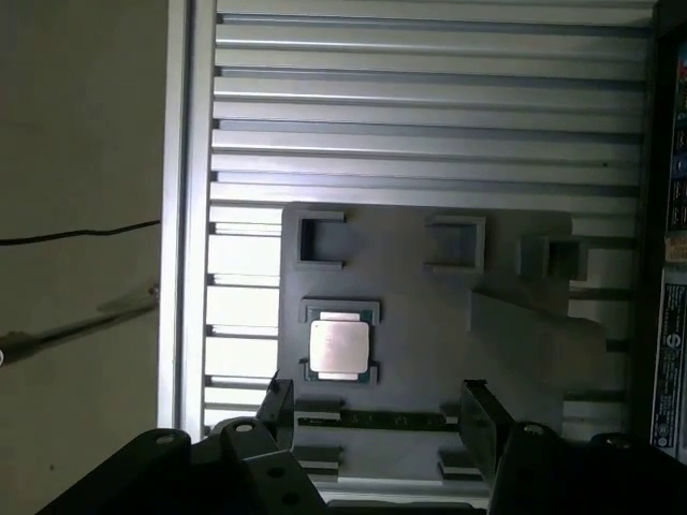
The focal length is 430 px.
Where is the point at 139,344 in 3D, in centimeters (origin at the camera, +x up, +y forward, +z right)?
(-22.5, 115.3, -56.2)

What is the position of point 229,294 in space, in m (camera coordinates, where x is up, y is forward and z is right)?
(-0.025, 0.327, -0.089)

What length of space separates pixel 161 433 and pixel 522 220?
0.948 ft

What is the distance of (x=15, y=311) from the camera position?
1.154 m

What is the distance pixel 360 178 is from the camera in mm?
323

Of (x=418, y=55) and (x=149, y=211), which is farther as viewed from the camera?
(x=149, y=211)

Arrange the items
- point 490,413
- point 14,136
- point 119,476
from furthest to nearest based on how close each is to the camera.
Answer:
point 14,136, point 490,413, point 119,476

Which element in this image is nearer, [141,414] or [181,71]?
[181,71]

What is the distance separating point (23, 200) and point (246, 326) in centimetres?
116.4

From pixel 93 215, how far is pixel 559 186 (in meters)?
1.182

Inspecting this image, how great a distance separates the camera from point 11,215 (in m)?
1.145

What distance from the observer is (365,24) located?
31.8 centimetres

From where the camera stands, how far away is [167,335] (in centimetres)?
32.6

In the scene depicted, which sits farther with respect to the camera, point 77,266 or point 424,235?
point 77,266

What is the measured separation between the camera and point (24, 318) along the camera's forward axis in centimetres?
115.4

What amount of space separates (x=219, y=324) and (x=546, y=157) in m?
0.281

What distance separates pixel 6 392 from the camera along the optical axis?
3.830ft

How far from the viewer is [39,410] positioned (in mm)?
1169

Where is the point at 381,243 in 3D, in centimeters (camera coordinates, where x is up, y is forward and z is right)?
(1.5, 31.7, 2.8)

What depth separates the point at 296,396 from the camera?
0.319 metres

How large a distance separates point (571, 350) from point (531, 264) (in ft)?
0.415

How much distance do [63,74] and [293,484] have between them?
1.409 meters

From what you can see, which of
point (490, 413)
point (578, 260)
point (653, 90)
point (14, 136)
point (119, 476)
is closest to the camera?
point (119, 476)
